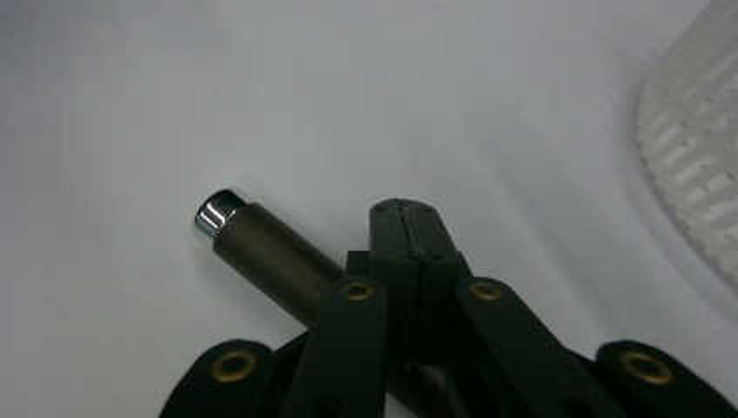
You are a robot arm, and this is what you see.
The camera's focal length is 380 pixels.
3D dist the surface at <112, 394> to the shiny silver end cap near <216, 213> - 5.7 cm
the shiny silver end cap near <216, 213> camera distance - 11.2 cm
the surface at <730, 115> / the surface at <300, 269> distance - 12.0 cm
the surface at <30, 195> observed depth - 12.8 cm
